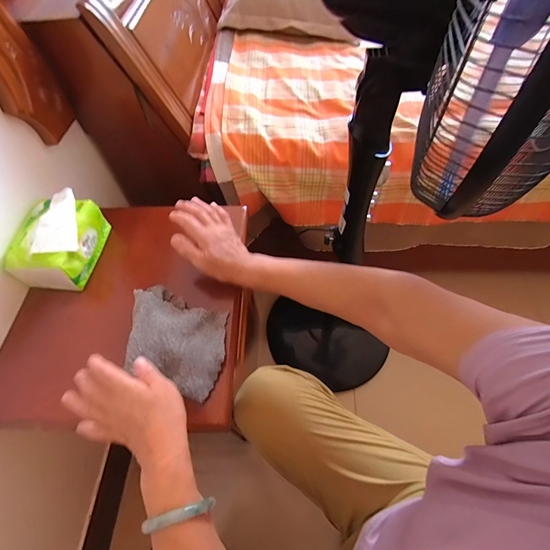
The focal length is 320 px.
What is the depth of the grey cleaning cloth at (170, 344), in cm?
44.1
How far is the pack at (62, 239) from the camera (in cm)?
50.8
